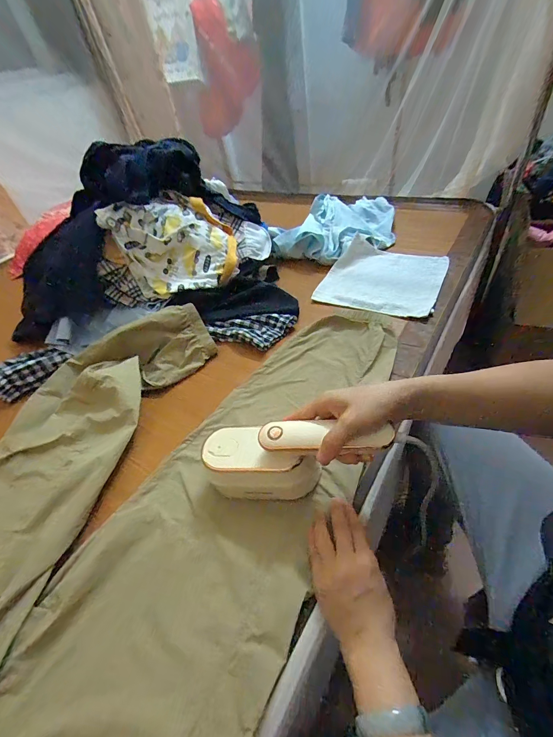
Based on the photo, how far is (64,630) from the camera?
1.080 ft

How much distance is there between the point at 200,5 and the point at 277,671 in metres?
1.791

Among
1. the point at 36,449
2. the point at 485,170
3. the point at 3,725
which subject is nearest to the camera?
the point at 3,725

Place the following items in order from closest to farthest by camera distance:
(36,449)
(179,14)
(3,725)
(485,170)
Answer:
(3,725), (36,449), (485,170), (179,14)

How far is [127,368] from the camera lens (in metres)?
0.553

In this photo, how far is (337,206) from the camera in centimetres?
87.2

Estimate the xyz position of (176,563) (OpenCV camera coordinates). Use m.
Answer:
(-0.113, 0.219, 0.368)

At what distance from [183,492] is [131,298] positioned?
0.404 m

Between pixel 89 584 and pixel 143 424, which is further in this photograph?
pixel 143 424

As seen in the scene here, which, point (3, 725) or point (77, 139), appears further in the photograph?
point (77, 139)

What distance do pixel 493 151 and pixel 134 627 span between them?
4.235 feet

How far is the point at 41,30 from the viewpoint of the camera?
1098 millimetres

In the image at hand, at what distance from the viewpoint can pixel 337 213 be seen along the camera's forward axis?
867 millimetres

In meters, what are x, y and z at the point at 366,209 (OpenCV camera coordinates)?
(0.245, -0.433, 0.886)

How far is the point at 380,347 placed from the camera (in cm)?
54.3

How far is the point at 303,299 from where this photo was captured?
2.540 feet

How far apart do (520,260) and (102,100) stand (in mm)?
1581

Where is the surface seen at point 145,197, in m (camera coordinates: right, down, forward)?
(-0.255, -0.332, 0.635)

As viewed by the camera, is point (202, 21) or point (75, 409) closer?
point (75, 409)

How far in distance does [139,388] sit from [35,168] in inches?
47.46

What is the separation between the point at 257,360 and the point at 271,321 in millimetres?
89

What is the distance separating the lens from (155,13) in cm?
120.3

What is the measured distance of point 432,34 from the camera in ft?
4.318
